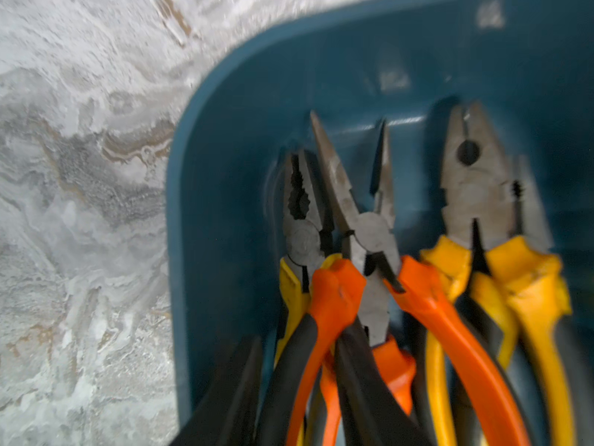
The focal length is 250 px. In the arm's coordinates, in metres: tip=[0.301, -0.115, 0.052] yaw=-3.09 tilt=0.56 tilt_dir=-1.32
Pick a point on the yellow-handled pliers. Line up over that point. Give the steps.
Yellow-handled pliers: pixel (522, 298)
Going straight down, the gripper lands at: (308, 315)
Error right in the picture ≈ 0.087 m
Error up in the picture ≈ 0.018 m
Picture right, in the arm's axes = (cos(yaw), sin(yaw)) = (cos(-3.09), sin(-3.09)) = (-0.999, -0.052)
Picture up, in the arm's axes = (-sin(yaw), cos(yaw)) = (0.052, -0.999)
Move = error right * picture right + error up * picture up = 0.087 * (-0.999, -0.052) + 0.018 * (0.052, -0.999) = (-0.086, -0.023) m
New position = tip + move = (0.301, -0.115) + (-0.086, -0.023) = (0.215, -0.138) m
Length of the move = sqrt((-0.086)^2 + (-0.023)^2) = 0.089 m
Lined up before moving (within 0.02 m)? 0.089 >= 0.02, so no
